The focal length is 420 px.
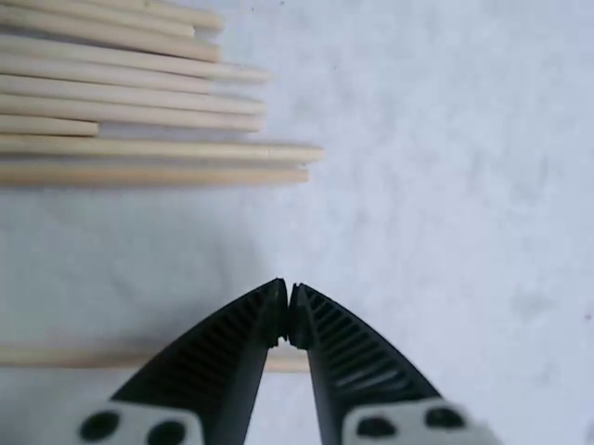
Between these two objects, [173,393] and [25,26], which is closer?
[173,393]

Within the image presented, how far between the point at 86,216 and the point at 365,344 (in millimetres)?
90

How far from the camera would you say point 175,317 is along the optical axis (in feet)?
0.438

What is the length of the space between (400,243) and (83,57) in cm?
12.2

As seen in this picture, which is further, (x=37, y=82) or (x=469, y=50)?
(x=469, y=50)

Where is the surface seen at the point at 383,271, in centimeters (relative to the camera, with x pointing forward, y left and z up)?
(15.8, -2.9, -1.8)

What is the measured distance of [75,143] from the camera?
12.2 centimetres

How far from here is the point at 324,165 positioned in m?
0.151

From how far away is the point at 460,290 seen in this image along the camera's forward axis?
0.169 meters

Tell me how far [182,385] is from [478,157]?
14.4 centimetres

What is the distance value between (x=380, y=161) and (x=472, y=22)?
75 mm

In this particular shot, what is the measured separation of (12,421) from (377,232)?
0.423 ft

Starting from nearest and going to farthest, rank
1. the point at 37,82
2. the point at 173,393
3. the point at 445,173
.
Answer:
1. the point at 173,393
2. the point at 37,82
3. the point at 445,173

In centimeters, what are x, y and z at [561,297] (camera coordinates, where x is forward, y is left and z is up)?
(18.6, -11.3, -3.3)

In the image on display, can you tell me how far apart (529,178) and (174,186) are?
0.483 ft

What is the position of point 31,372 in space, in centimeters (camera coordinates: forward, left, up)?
(12.1, 8.0, -4.3)

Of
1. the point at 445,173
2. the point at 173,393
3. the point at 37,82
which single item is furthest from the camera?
the point at 445,173

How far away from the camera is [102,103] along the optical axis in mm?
124

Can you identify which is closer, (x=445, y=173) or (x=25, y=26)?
(x=25, y=26)

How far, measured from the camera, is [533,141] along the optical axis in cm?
18.3

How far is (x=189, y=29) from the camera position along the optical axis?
13.5 cm

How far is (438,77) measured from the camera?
16.9cm

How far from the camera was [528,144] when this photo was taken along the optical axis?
18.2cm
